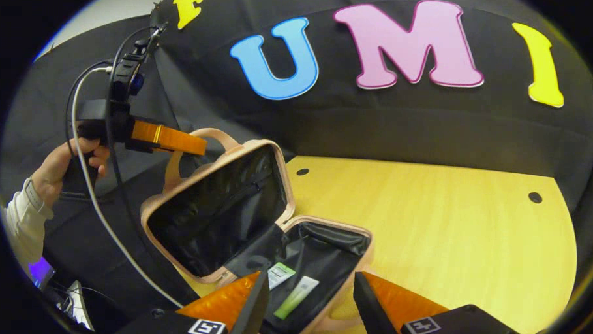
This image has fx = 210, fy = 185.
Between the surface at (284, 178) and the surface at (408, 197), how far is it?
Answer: 34.9 cm
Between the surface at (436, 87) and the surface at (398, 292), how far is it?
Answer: 57.1 cm
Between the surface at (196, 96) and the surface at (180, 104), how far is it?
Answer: 8.5 cm
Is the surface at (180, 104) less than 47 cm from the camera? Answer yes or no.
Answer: No
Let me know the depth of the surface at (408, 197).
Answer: 52.2 cm
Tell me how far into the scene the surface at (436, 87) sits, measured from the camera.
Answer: 43.1 cm
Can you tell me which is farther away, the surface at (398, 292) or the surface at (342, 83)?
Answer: The surface at (342, 83)
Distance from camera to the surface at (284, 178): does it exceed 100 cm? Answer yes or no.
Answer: No
